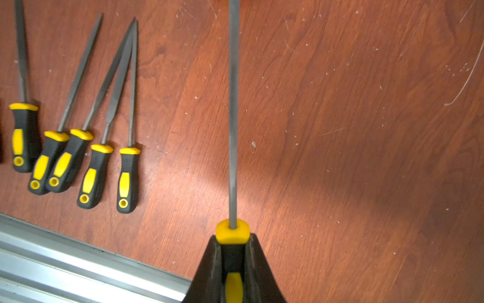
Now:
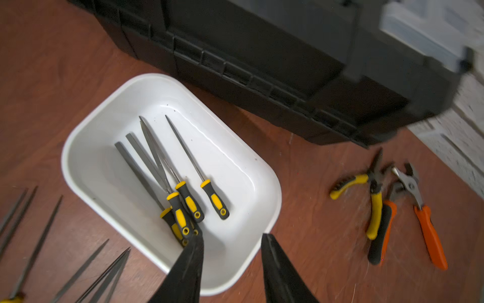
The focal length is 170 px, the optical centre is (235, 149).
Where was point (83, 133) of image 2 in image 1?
out of view
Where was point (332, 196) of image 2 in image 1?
out of view
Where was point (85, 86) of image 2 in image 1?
out of view
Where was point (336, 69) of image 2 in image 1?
out of view
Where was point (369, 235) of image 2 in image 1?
out of view
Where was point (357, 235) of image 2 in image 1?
out of view
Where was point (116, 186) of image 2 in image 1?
out of view
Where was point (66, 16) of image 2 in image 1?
out of view
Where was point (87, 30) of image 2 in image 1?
out of view
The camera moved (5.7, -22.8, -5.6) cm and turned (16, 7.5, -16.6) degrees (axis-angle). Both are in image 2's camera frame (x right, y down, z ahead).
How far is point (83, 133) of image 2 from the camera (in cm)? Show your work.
Same point in image 1: out of view, so can't triangulate
Estimated depth ~ 19.2 cm
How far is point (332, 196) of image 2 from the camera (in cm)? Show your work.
Same point in image 1: out of view, so can't triangulate
Estimated depth ~ 30.3 cm
